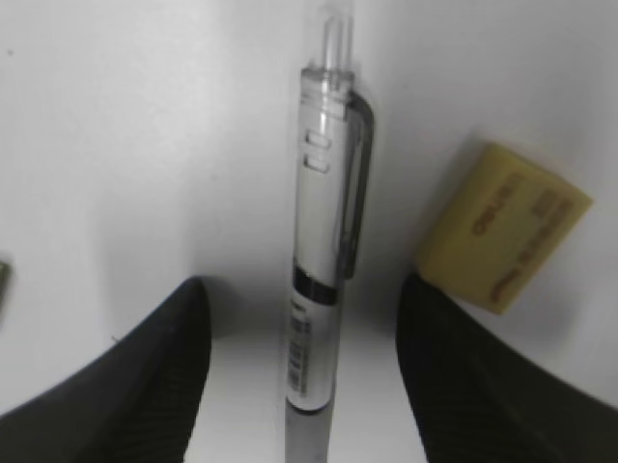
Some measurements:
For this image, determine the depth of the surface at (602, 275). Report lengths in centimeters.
11.2 cm
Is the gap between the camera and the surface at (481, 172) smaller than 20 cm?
Yes
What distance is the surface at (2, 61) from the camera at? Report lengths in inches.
3.7 in
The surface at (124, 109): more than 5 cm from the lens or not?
Yes
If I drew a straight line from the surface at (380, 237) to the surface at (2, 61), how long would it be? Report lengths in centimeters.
8.5 cm
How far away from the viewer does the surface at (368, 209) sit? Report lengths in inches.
4.1 in
